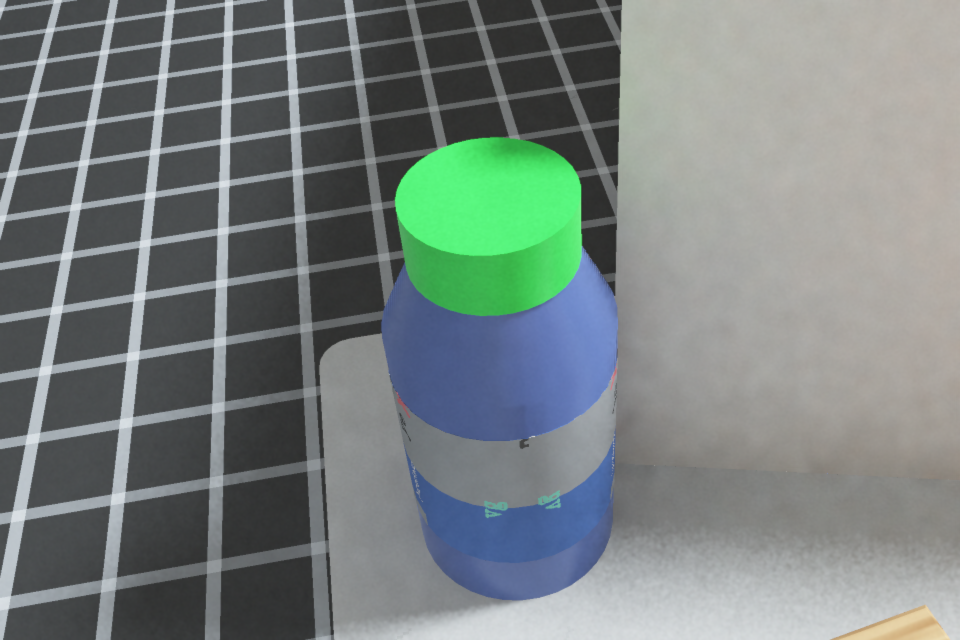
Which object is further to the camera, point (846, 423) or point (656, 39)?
point (846, 423)

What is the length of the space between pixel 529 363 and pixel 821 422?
3.30 inches

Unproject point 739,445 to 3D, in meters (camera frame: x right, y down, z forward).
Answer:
(0.058, 0.028, 0.232)

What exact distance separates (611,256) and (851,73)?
134 mm

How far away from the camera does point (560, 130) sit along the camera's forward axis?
336 millimetres

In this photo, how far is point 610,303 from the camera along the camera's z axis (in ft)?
0.61

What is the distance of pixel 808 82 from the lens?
0.17 m

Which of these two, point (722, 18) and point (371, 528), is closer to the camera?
point (722, 18)

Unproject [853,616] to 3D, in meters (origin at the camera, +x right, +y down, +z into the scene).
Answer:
(0.075, 0.060, 0.211)

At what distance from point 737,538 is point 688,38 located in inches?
4.46

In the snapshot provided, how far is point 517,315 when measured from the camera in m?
0.17

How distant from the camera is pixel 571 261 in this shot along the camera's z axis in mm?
169

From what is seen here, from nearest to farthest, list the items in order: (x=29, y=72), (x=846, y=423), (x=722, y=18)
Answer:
(x=722, y=18) → (x=846, y=423) → (x=29, y=72)

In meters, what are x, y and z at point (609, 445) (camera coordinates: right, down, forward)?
(0.025, 0.024, 0.202)

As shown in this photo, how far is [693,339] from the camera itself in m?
0.21

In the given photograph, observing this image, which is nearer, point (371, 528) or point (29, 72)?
point (371, 528)

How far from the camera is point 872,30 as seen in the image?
0.16 metres

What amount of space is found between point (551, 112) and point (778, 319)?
0.16 metres

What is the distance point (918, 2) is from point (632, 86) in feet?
0.14

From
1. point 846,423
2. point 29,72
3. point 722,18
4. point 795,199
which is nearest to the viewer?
point 722,18

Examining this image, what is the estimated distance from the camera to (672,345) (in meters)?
0.21

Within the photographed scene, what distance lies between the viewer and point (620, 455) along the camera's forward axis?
0.24 m
